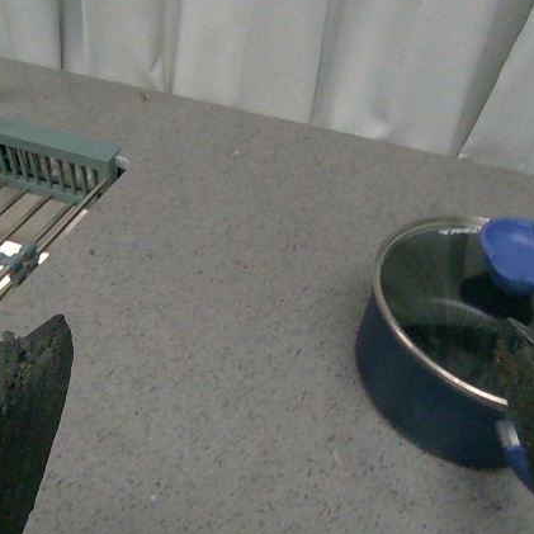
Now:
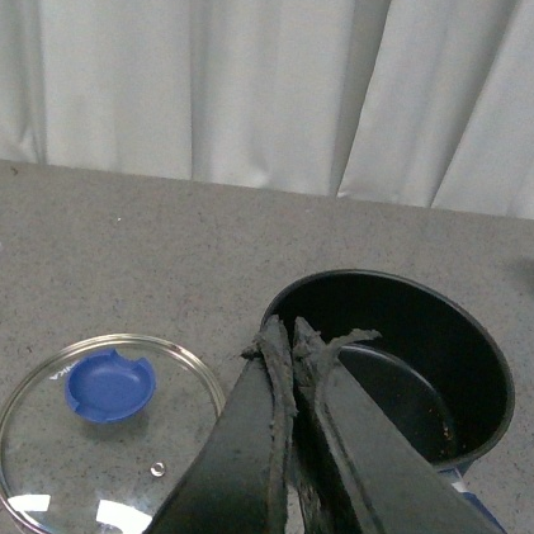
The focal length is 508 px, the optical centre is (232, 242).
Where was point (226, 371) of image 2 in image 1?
[328, 304]
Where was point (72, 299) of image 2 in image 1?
[190, 219]
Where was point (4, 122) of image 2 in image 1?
[139, 49]
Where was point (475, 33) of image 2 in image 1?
out of view
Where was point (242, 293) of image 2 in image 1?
[351, 237]
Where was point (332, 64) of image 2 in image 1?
[480, 14]
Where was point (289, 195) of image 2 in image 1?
[407, 151]
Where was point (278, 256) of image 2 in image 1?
[390, 208]
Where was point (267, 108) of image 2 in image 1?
[399, 57]
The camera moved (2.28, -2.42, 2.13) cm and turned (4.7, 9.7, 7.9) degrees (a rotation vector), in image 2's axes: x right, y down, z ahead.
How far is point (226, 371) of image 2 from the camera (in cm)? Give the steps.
Match in image 1: (328, 304)
Lens distortion: small
With the camera's turn undone = (328, 304) rotated by (-4.7, -9.7, -7.9) degrees = (252, 337)
Disparity in y = 337 - 371 = -34 px
Pixels from centre = 337 - 242 = 95 px
Depth = (focal length × move down - pixels from centre × move ahead) / disparity = (508 × (-2.42) - 95 × 2.13) / (-34) = (-1229.36 - 202.35) / (-34) = -1431.71 / (-34) = 42.1 cm
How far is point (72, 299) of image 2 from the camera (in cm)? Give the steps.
Match in image 1: (190, 219)
Lens distortion: small
With the camera's turn undone = (190, 219) rotated by (-4.7, -9.7, -7.9) degrees = (102, 273)
Disparity in x = 102 - 72 = 30 px
Pixels from centre = 102 - 232 = -130 px
Depth = (focal length × move right - pixels from centre × move ahead) / disparity = (508 × 2.28 - (-130) × 2.13) / 30 = (1158.24 - (-276.9)) / 30 = 1435.14 / 30 = 47.8 cm
